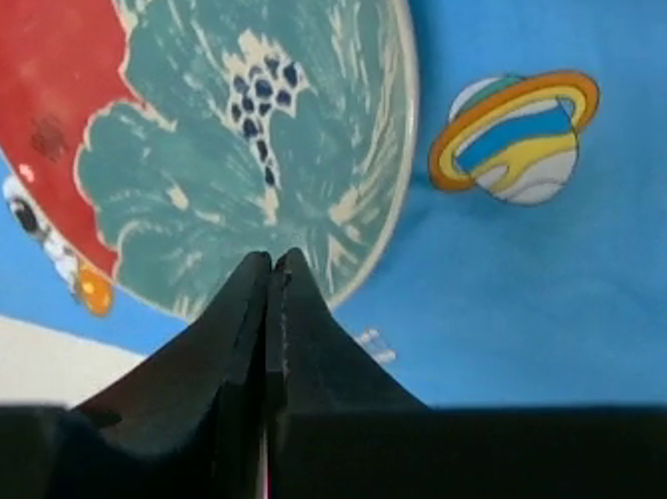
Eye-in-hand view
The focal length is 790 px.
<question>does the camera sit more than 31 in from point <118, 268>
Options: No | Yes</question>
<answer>No</answer>
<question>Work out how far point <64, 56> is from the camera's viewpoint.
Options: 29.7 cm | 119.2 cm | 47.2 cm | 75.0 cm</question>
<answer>29.7 cm</answer>
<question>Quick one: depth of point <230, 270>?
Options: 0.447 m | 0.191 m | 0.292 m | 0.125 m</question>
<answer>0.292 m</answer>
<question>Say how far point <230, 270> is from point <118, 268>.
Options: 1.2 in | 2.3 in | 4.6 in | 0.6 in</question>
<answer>2.3 in</answer>
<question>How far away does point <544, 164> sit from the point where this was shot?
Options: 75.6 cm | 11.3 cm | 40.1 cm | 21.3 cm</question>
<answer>21.3 cm</answer>
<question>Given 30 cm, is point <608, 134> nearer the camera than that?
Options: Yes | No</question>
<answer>Yes</answer>
